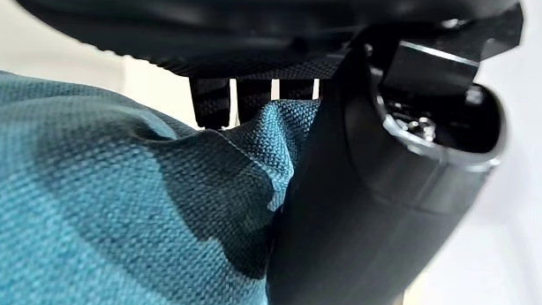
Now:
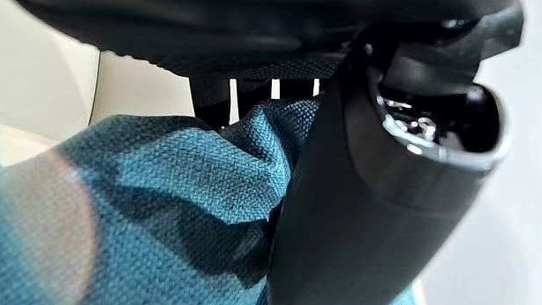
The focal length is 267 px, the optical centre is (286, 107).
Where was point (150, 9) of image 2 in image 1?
on the gripper
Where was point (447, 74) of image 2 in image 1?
on the gripper
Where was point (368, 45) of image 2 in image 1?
on the gripper
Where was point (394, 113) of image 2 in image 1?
on the gripper
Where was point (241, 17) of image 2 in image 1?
on the gripper
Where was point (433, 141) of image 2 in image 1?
on the gripper
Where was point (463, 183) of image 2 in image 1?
on the gripper
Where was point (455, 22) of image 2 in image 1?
on the gripper
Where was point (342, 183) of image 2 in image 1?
on the gripper
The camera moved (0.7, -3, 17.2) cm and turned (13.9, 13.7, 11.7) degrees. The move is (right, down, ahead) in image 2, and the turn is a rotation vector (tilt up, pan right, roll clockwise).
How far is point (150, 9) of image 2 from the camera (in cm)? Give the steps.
In image 1: it moves with the camera, so can't triangulate
Estimated depth ≈ 6.2 cm
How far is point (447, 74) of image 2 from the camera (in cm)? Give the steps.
In image 1: it moves with the camera, so can't triangulate
Estimated depth ≈ 7.3 cm
